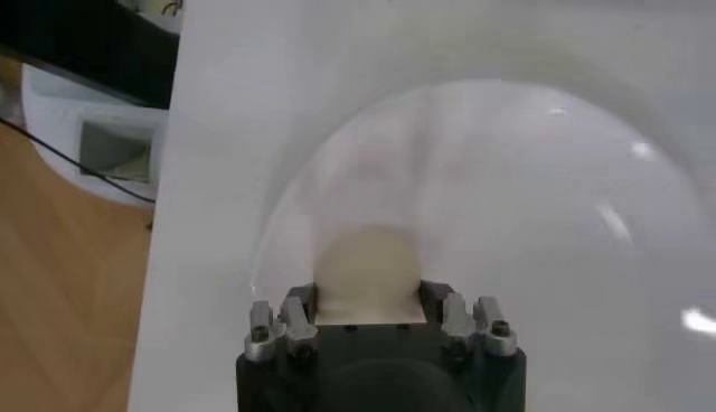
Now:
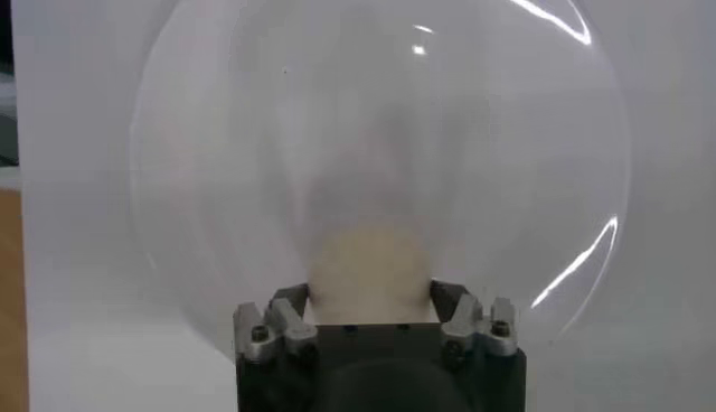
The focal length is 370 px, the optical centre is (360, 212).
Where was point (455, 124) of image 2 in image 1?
[555, 293]
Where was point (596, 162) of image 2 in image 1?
[700, 362]
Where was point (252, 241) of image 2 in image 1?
hidden
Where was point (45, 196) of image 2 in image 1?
[163, 288]
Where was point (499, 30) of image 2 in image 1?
[614, 211]
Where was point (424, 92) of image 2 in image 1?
[529, 256]
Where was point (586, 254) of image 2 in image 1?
out of view
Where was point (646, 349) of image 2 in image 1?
out of view
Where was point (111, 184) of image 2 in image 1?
[222, 288]
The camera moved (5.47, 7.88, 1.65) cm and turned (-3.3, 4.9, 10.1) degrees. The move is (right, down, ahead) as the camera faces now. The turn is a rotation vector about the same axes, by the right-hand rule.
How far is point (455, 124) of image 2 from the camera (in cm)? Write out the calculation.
In image 1: (555, 293)
Lens distortion: small
With the camera's turn undone = (555, 293) rotated by (3.3, -4.9, -10.1) degrees = (524, 237)
Parallax in y = 237 − 124 = 113 px
Pixels from centre = 237 − 212 = 25 px
Depth = (focal length × move down − pixels from centre × move ahead) ÷ parallax = (370 × 7.88 − 25 × 1.65) ÷ 113 = (2915.6 − 41.25) ÷ 113 = 2874.35 ÷ 113 = 25.4 cm
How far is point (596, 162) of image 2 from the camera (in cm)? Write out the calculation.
In image 1: (700, 362)
Lens distortion: small
With the camera's turn undone = (700, 362) rotated by (3.3, -4.9, -10.1) degrees = (658, 275)
Parallax in y = 275 − 162 = 113 px
Pixels from centre = 275 − 212 = 63 px
Depth = (focal length × move down − pixels from centre × move ahead) ÷ parallax = (370 × 7.88 − 63 × 1.65) ÷ 113 = (2915.6 − 103.95) ÷ 113 = 2811.65 ÷ 113 = 24.9 cm
